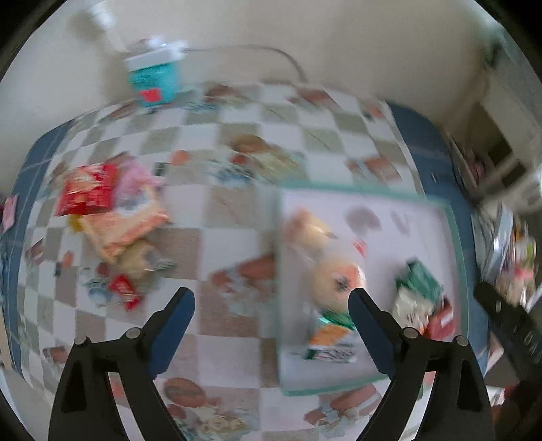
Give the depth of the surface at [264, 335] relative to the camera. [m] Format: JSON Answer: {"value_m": 0.20}
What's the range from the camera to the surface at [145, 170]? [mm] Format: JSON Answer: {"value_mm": 237}
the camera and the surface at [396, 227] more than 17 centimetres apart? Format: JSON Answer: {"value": true}
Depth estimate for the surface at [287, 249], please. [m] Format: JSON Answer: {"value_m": 0.23}
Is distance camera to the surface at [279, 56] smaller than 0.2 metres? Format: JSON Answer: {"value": false}
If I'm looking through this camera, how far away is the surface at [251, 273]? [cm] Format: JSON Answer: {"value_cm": 23}
